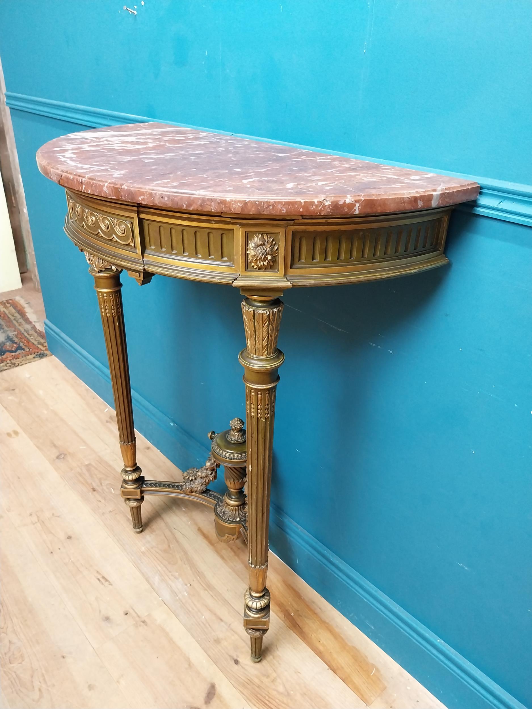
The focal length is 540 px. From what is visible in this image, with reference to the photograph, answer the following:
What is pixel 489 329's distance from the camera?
39.6 inches

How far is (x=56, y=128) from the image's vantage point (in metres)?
1.98

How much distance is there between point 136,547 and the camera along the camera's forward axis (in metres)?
1.66

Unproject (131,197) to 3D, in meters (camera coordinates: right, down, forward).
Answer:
(-0.21, -0.24, 0.83)

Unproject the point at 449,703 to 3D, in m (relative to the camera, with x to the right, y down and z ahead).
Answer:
(0.43, 0.82, 1.27)

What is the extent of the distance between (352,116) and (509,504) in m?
0.83

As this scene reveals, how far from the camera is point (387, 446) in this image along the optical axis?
4.10ft

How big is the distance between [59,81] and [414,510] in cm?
181

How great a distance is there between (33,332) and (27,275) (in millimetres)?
902

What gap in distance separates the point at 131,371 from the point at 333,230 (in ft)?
4.87

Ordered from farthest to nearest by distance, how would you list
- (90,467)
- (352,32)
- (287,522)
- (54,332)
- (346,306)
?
(54,332), (90,467), (287,522), (346,306), (352,32)

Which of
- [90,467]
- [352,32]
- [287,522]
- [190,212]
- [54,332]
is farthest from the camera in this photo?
[54,332]

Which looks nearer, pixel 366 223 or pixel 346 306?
pixel 366 223

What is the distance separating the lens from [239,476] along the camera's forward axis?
1.50 m

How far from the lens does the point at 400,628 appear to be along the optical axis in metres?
1.33

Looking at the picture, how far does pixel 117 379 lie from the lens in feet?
4.93

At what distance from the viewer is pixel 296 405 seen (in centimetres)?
143

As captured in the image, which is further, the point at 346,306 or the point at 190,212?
the point at 346,306

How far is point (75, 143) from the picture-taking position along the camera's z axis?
3.80 feet

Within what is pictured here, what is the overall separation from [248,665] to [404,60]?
1378 millimetres

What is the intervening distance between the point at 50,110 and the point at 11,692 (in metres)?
1.83

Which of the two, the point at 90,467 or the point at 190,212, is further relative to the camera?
the point at 90,467

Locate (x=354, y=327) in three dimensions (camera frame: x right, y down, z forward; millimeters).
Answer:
(200, -62, 1220)
